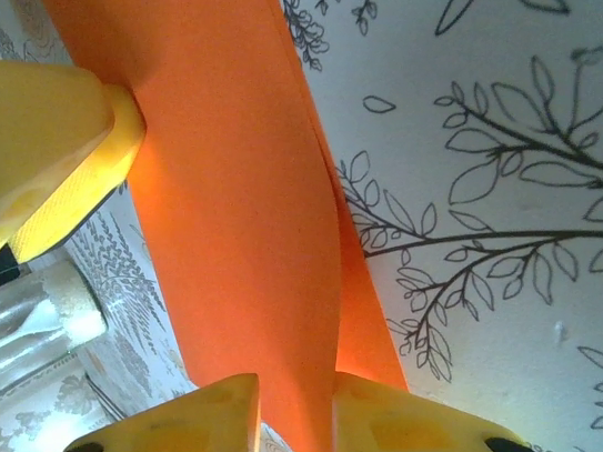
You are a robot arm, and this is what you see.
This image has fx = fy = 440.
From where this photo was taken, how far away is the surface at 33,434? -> It's roughly 627 mm from the lens.
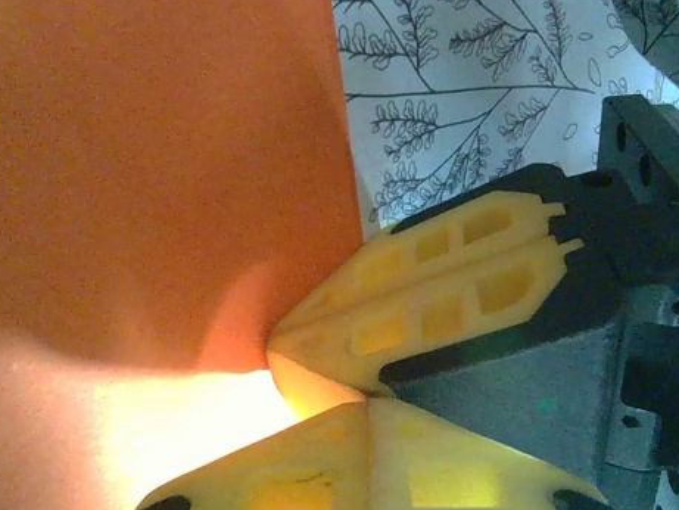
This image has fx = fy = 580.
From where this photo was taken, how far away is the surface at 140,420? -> It's roughly 113 mm from the lens.
